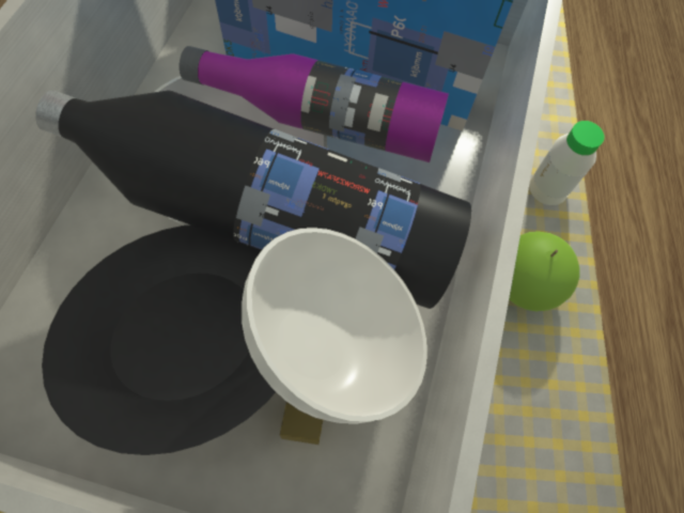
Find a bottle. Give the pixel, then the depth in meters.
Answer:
[261,182], 0.360 meters

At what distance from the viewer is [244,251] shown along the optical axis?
431mm

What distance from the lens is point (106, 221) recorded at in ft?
1.71

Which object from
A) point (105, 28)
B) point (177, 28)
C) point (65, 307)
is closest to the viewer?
point (65, 307)

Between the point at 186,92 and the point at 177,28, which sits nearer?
the point at 186,92

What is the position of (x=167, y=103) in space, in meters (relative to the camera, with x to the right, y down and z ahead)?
(-0.118, -0.104, 0.370)

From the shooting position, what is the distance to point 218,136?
36.4 cm

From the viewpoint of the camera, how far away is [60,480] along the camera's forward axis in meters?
0.37

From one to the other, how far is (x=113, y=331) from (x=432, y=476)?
0.25 meters

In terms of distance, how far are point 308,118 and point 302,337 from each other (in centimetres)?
19.9

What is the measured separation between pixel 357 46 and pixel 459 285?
0.26m

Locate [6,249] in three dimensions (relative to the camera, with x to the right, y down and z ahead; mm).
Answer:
(-281, -6, 467)

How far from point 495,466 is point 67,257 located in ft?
1.39

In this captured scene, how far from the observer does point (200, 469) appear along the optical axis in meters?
0.43

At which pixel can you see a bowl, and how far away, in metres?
(333, 327), 0.365 metres

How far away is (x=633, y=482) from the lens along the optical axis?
41.01 inches

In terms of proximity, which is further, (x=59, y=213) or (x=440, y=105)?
(x=59, y=213)

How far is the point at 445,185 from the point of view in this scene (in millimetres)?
554

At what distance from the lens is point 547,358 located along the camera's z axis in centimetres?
48.3
